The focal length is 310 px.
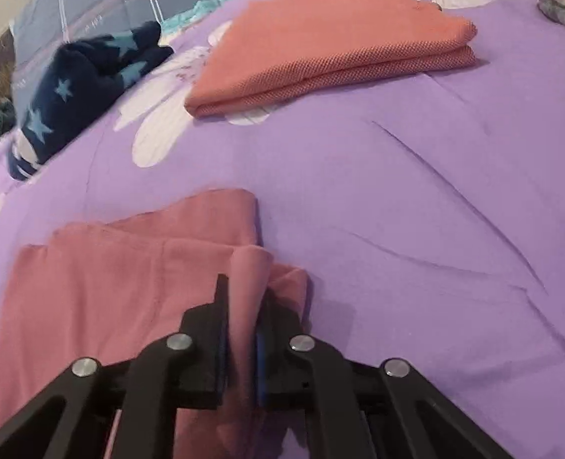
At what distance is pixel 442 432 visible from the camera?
0.054 meters

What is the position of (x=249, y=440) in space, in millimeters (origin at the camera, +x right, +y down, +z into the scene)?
(-8, 73, 87)

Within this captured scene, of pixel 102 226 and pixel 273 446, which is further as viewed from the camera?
pixel 102 226

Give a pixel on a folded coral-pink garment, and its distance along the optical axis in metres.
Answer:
(331, 39), 0.166 metres

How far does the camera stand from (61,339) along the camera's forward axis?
140 mm

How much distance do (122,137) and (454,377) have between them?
0.893 feet

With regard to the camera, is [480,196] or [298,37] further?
[298,37]

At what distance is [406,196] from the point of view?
114mm

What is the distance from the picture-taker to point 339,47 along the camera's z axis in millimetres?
156

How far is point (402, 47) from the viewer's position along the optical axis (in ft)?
0.461

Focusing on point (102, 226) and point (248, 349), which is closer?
point (248, 349)

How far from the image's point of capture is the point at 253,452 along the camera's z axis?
0.087 meters

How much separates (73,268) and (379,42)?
0.239 meters

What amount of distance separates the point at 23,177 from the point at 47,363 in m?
0.451

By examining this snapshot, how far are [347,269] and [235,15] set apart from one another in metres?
0.390

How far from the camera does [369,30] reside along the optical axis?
161 millimetres

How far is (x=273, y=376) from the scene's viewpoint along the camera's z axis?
0.243 feet

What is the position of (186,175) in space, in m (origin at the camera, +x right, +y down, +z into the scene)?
(-0.056, -0.031, 0.172)

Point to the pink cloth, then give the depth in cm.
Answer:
[121,288], 14.6 cm

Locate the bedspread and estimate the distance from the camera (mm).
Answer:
(440,189), 109 mm
